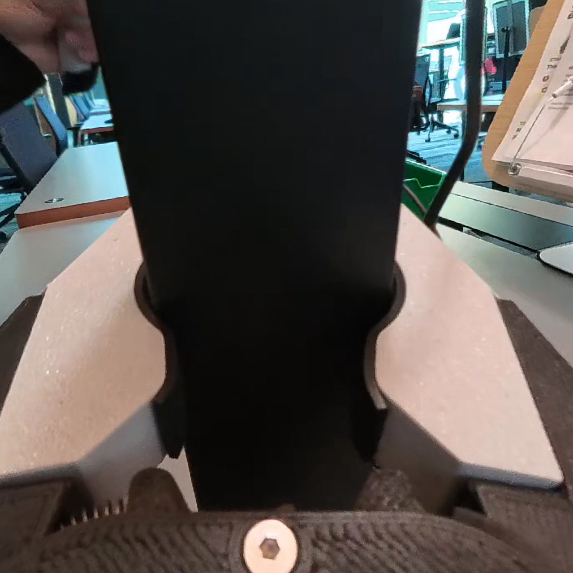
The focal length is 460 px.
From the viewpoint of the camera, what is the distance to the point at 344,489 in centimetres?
11.7

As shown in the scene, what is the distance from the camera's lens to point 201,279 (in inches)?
3.27

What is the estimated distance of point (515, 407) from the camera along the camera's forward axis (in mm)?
73

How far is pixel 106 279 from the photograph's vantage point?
0.304 ft

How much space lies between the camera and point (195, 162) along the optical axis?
7.1cm

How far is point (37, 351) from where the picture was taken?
78 mm

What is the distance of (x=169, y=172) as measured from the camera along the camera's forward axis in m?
0.072

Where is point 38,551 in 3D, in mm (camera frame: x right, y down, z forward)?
(-27, 28, 52)

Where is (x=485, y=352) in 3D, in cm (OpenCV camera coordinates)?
(3.4, 1.0, 8.2)

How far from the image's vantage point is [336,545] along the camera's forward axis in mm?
54

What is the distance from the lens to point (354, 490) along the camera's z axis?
0.384ft

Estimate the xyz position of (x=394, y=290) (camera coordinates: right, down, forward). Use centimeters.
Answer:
(2.2, 0.0, 9.5)
